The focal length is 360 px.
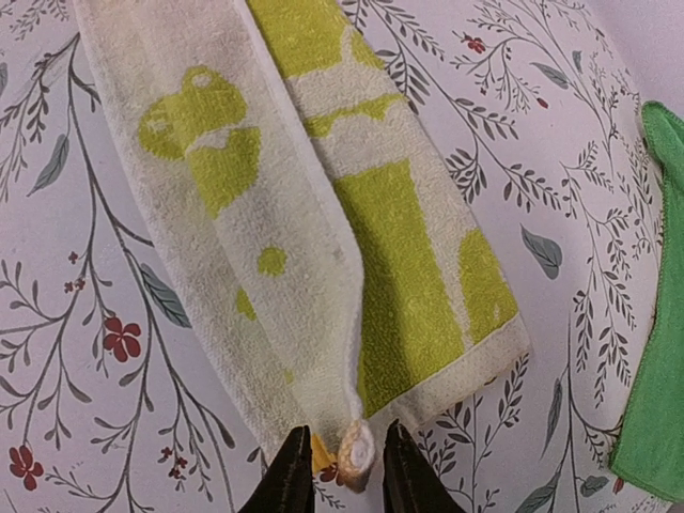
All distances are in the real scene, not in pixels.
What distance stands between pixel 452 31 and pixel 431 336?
0.16m

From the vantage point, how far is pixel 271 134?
13.1 centimetres

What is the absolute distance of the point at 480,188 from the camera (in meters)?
0.15

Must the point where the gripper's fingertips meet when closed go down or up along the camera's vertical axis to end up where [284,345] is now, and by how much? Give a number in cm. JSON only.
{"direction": "up", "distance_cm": 2.1}

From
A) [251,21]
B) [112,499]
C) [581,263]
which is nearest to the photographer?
[112,499]

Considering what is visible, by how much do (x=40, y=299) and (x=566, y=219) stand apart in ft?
0.79

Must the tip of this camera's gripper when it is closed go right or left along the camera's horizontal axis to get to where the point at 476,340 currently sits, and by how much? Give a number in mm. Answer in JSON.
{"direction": "right", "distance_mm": 51}

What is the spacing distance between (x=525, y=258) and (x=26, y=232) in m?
0.21

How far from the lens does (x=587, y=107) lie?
0.19 m

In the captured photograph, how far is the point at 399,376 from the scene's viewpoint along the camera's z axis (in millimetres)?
125

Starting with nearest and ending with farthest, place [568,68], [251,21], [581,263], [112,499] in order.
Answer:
[112,499] < [251,21] < [581,263] < [568,68]

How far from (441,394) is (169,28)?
0.627 feet

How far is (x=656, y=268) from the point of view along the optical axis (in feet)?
0.61

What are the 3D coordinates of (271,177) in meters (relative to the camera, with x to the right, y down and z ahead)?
(-0.026, -0.027, 0.128)

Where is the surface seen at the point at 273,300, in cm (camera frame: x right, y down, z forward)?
(-2.4, 1.6, 12.1)

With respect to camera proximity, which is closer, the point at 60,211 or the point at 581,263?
the point at 60,211

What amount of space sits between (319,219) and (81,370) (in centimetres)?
10.3

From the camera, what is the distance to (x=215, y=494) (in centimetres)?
10.7

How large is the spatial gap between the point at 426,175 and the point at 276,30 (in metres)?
0.09

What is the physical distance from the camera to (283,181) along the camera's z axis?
0.13 meters

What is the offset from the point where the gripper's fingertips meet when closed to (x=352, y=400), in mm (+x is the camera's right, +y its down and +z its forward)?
(1, -5, 18)

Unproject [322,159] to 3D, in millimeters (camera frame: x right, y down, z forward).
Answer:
(-8, -35, 134)

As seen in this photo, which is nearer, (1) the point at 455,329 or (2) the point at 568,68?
(1) the point at 455,329

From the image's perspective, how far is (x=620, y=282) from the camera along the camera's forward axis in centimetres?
17.3

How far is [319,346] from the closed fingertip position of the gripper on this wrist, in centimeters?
3.4

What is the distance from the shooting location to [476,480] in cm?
13.3
